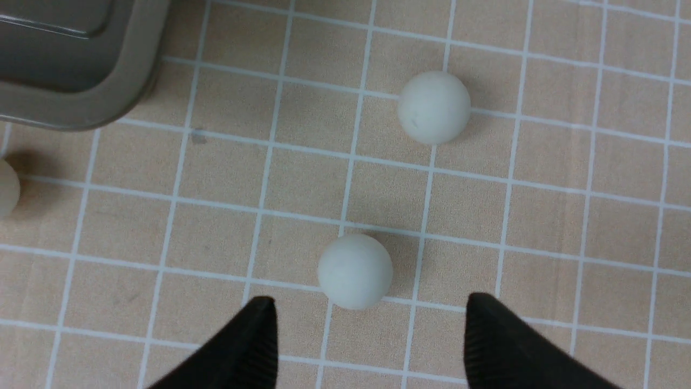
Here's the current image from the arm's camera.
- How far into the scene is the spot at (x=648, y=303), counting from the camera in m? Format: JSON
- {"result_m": 0.296}
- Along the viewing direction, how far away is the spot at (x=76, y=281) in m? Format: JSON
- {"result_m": 0.270}
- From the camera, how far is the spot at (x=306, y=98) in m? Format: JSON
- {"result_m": 0.289}
